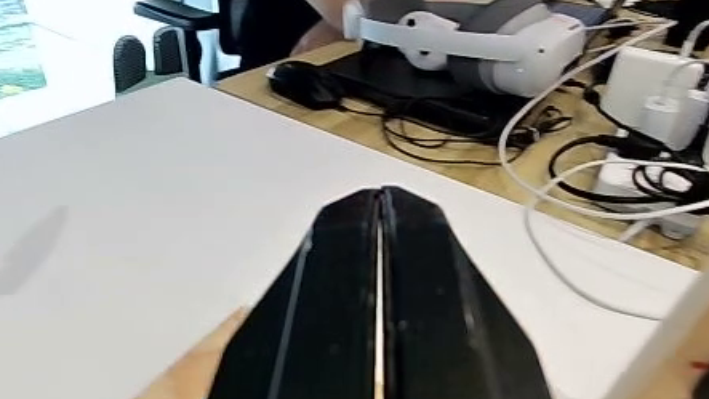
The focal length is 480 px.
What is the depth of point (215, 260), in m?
0.332
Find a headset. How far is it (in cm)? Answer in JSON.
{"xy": [511, 45], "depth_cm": 50.6}
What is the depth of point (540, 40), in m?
0.508
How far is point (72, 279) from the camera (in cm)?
30.8
